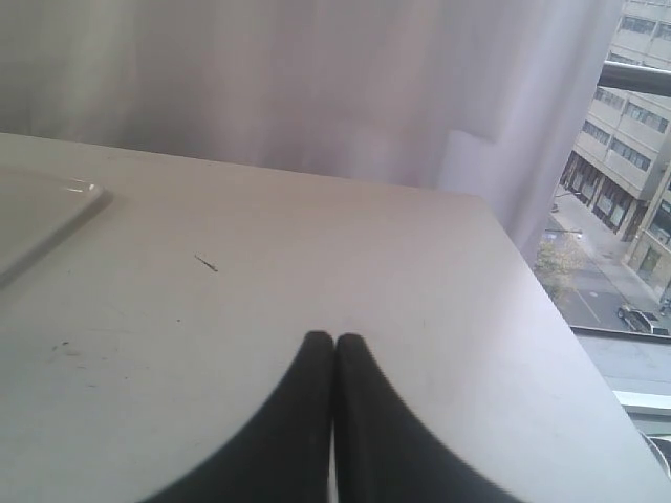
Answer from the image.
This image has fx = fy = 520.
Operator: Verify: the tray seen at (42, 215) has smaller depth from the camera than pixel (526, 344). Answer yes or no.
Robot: No
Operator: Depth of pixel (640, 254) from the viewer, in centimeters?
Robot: ~233.8 cm
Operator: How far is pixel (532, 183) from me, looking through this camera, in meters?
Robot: ~0.786 m
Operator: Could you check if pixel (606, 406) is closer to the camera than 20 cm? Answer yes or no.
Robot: No
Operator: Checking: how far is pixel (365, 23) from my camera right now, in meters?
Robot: ~0.690 m
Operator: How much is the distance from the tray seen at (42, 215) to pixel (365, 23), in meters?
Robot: ~0.455 m
